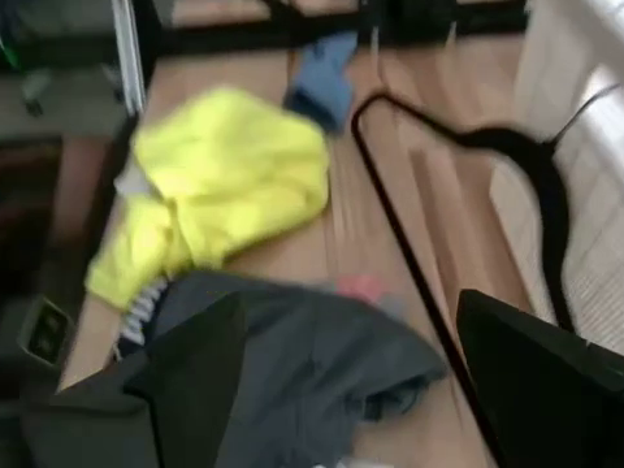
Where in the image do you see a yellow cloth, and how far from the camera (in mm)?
(221, 183), 380 mm

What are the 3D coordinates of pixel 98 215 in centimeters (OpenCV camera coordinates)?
(-21.7, -1.9, 42.8)

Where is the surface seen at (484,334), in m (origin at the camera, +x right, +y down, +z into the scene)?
(0.037, 0.022, 0.090)

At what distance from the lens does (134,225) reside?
1.218ft

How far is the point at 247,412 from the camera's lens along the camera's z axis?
0.847 ft

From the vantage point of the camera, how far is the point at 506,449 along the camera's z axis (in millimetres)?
83

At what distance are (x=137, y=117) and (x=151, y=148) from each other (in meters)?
0.170

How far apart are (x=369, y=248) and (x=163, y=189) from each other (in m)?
0.195

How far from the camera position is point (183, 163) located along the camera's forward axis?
1.256ft

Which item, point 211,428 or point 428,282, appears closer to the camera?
point 211,428

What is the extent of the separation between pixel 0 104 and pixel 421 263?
1.945 feet

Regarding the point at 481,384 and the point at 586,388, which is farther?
the point at 481,384

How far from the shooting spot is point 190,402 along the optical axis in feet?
0.228

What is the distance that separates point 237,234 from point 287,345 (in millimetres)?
137

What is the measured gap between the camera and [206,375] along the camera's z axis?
0.250ft

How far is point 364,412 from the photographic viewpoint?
26.7 cm

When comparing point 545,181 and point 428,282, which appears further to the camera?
point 428,282

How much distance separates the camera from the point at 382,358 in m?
0.271
